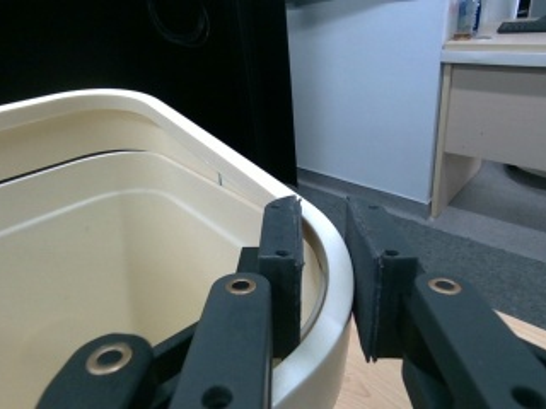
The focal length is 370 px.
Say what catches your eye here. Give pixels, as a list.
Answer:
- rim ring [186, 120]

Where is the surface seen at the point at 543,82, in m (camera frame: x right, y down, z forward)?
(0.848, -0.383, 1.113)

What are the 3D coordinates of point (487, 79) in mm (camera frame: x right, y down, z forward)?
(731, -428, 1222)

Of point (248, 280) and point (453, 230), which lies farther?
point (453, 230)

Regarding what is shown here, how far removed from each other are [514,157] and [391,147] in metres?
0.473

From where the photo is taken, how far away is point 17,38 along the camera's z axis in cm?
112.2

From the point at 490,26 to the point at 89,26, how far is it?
1.450m

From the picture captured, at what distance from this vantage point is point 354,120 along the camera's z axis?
166.3 cm

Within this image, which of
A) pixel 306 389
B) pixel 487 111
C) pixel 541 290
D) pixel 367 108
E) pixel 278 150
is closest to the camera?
pixel 306 389

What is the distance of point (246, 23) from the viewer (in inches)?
56.47

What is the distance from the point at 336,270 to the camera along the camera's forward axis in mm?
92

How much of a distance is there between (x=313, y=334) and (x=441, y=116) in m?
1.501

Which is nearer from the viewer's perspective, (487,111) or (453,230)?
(487,111)

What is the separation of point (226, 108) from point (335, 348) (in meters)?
1.717

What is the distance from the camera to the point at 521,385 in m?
0.047

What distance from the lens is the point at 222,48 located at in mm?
1558

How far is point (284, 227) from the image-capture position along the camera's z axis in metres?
0.089

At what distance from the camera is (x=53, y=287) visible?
0.235 m
